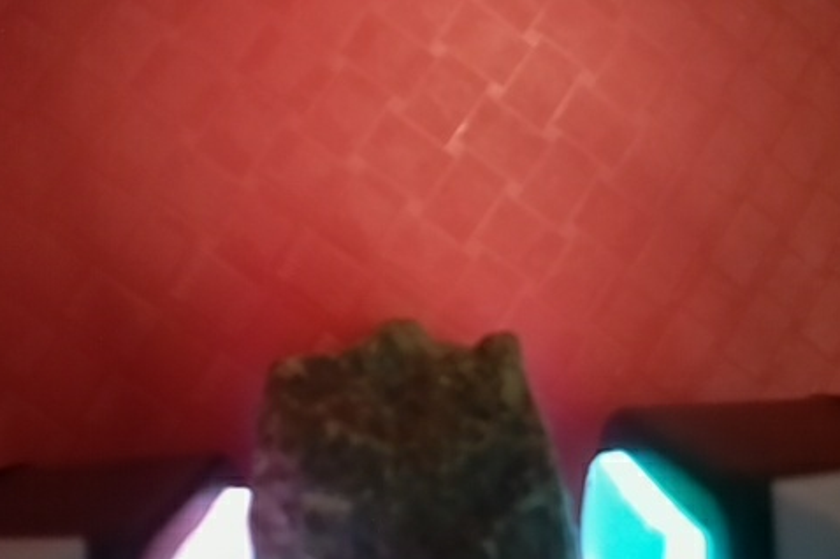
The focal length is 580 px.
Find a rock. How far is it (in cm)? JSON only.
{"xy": [413, 533], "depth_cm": 4.4}
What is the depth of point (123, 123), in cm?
6.3
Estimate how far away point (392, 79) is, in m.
0.068
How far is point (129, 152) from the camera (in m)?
0.063
